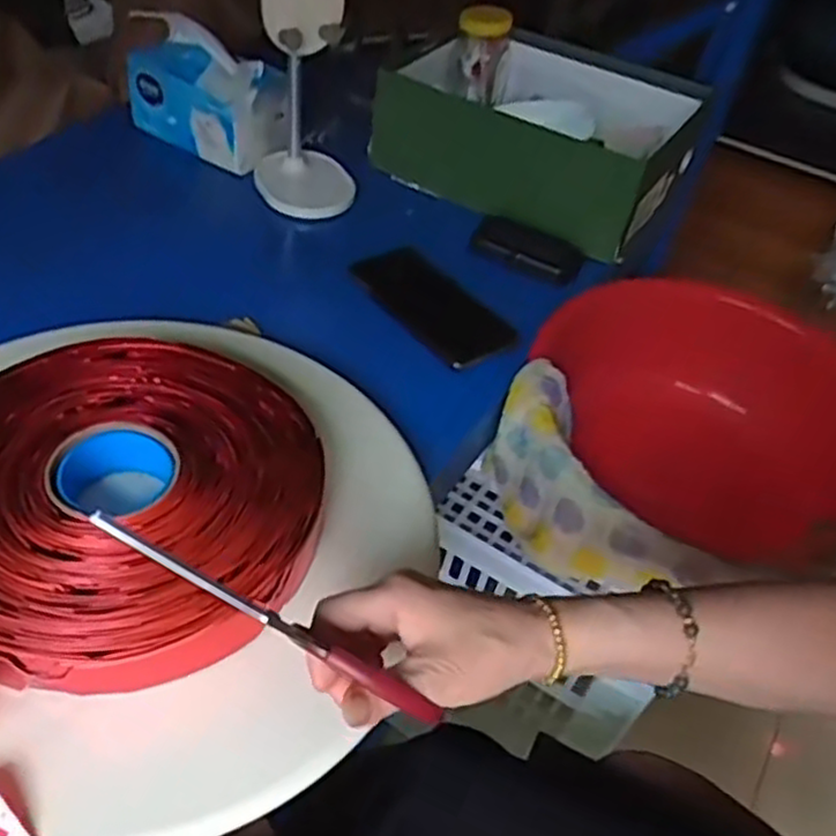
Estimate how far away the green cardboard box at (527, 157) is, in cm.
84.7
